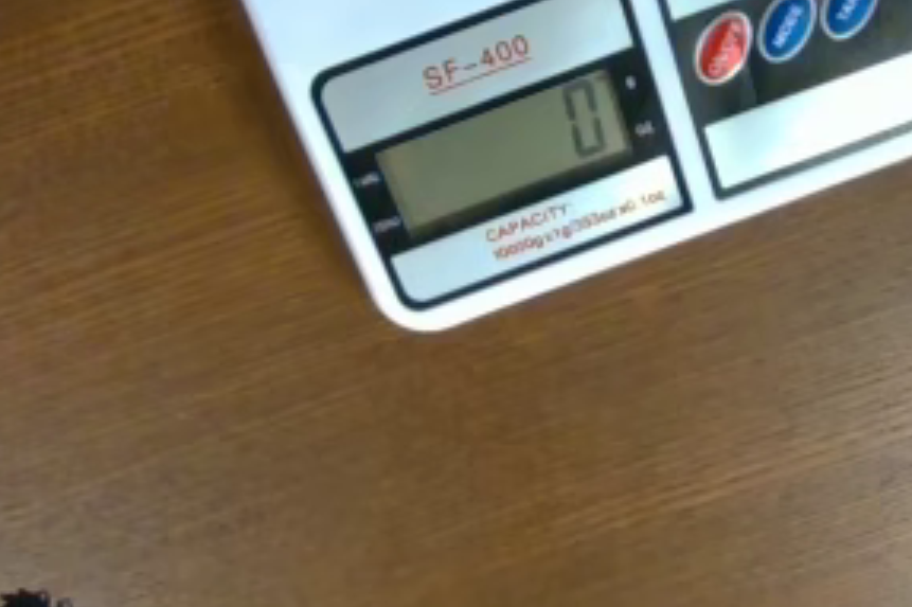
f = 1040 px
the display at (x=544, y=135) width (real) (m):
0.02
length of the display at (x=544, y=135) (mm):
52
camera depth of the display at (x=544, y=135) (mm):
221
